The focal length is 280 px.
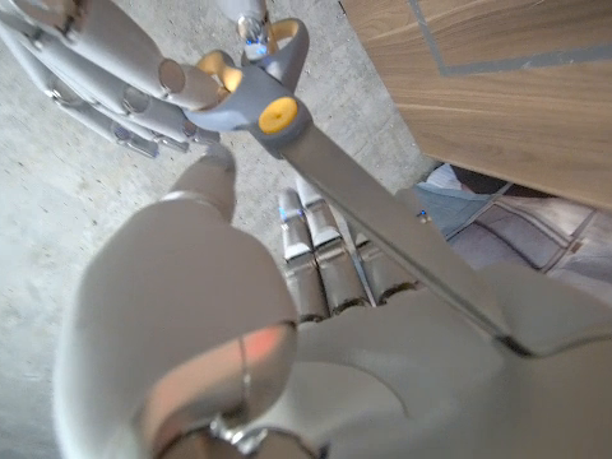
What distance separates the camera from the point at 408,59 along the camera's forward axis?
23.07 inches

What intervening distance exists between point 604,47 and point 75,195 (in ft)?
2.949

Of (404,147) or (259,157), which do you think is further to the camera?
(404,147)

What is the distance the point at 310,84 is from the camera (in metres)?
0.689

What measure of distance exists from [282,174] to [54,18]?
2.129ft

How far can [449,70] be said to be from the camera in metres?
0.518

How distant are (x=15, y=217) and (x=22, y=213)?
16mm

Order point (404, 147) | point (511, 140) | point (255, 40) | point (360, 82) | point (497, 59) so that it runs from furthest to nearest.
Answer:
1. point (404, 147)
2. point (360, 82)
3. point (511, 140)
4. point (497, 59)
5. point (255, 40)

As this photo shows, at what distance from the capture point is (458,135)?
2.092 feet

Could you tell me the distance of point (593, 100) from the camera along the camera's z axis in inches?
14.12

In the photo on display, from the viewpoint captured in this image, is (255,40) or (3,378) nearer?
(255,40)

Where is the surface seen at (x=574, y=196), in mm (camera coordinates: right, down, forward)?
(458, -51, 494)

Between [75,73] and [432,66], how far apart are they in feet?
1.916

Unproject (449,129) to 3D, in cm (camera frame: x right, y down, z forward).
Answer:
(32.1, -20.5, 64.6)

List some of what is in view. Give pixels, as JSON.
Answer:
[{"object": "scissors", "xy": [273, 115]}]

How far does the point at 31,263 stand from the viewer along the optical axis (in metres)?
0.648

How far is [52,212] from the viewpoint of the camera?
24.61 inches

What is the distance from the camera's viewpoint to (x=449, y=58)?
0.496 meters
